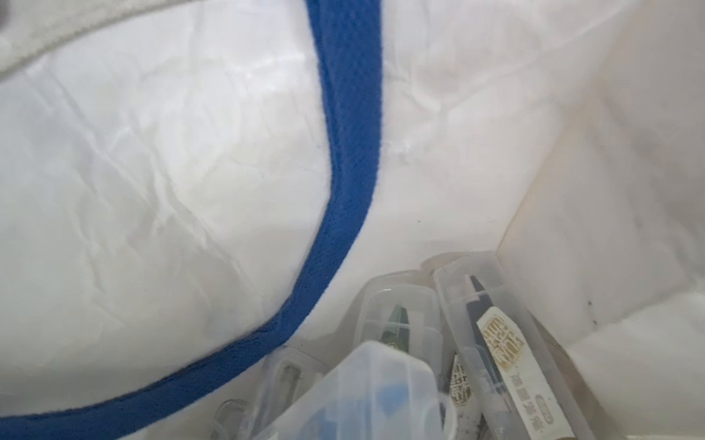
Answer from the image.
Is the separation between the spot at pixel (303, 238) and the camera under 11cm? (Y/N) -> N
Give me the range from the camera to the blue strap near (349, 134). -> approximately 12.1cm
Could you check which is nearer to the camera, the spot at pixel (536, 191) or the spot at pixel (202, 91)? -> the spot at pixel (202, 91)
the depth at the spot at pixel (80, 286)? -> approximately 11.7cm
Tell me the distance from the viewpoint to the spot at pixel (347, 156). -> approximately 12.9cm
